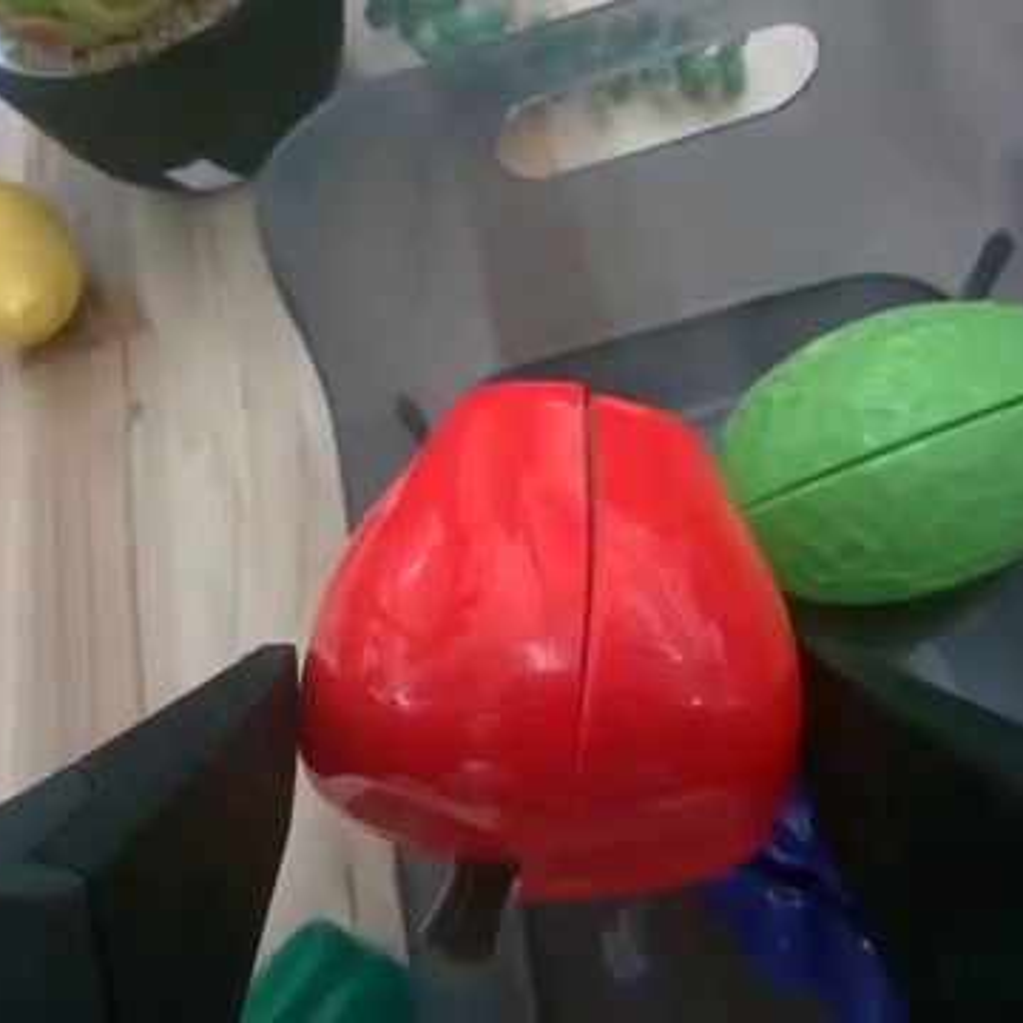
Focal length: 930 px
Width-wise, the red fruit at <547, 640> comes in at 51 mm.
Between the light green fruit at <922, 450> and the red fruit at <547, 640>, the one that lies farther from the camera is the light green fruit.
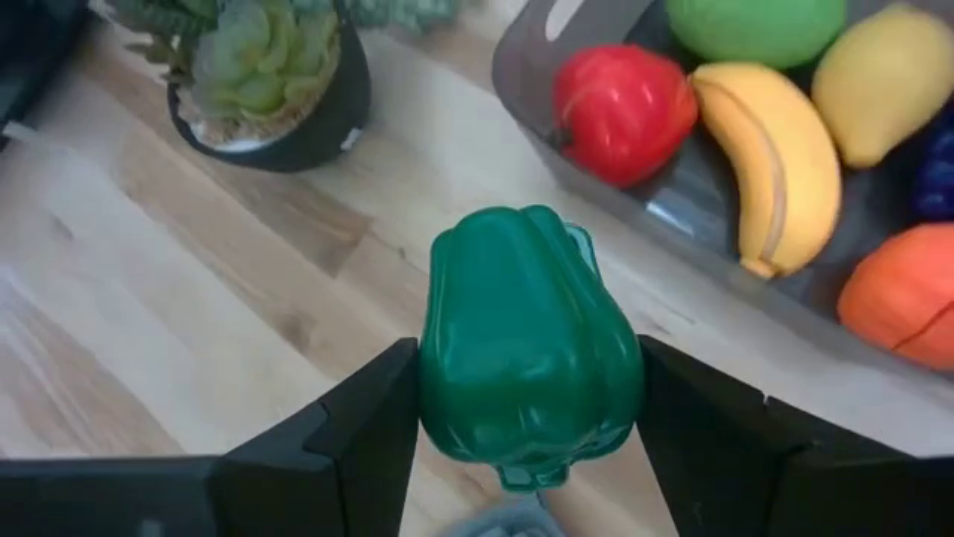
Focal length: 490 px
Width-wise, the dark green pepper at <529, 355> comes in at 41 mm.
